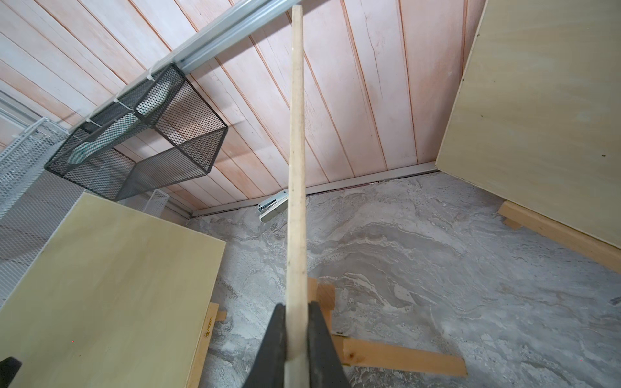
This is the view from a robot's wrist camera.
(1) For this image, determine the depth of the spot at (93, 111).
1. 47.1 cm 2. 30.2 cm 3. 19.3 cm 4. 73.5 cm
Solution: 1.
(2) What's the 3D distance the spot at (93, 111) to the spot at (186, 99)?
1. 14.5 cm 2. 25.1 cm
Solution: 2.
(3) Please identify which of the spot at (186, 99) and the spot at (282, 207) is nearest the camera.
1. the spot at (282, 207) 2. the spot at (186, 99)
Solution: 2.
(4) Between the spot at (332, 327) and the spot at (196, 288), what's closest to the camera?
1. the spot at (332, 327) 2. the spot at (196, 288)
Solution: 1.
(5) Depth of the spot at (242, 88) minus depth of the spot at (291, 354)?
1. 6.4 cm 2. 11.0 cm 3. 19.0 cm 4. 32.5 cm
Solution: 4.
(6) In three-dimensional space, how far apart are the spot at (291, 354) and the spot at (242, 88)?
1. 19.3 cm 2. 4.3 cm 3. 9.1 cm 4. 41.0 cm
Solution: 4.
(7) What is the distance between the spot at (332, 327) and the spot at (196, 288), measured point to point?
1. 7.0 cm 2. 29.8 cm 3. 18.4 cm 4. 11.3 cm
Solution: 2.
